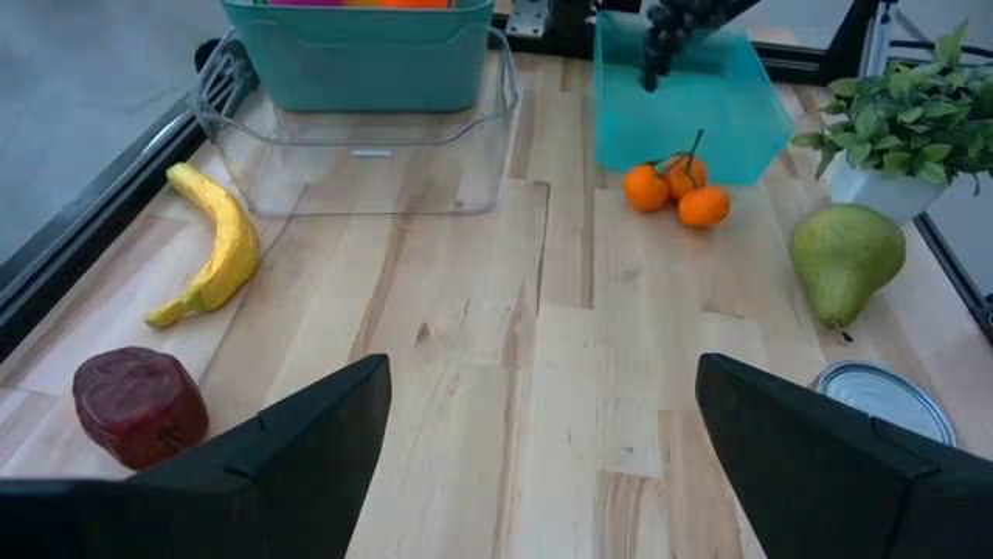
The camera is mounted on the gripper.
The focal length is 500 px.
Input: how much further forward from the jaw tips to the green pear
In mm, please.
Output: 270 millimetres.
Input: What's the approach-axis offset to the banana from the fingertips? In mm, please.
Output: 258 millimetres.
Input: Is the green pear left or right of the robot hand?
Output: Right.
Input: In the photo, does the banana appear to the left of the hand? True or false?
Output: True.
